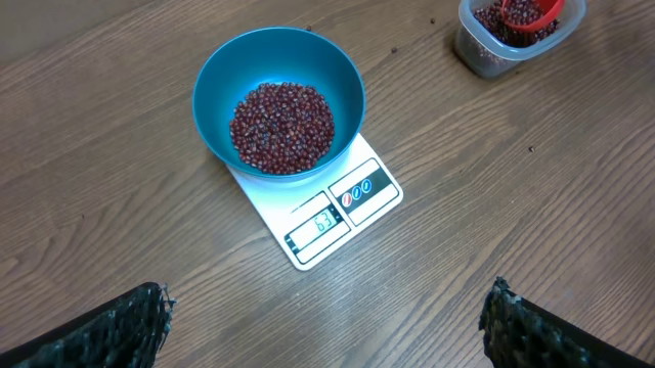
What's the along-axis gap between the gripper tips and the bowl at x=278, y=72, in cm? about 33.7 cm
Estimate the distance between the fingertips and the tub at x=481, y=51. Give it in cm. about 43.7 cm
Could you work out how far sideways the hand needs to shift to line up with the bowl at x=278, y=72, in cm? left: 5.9 cm
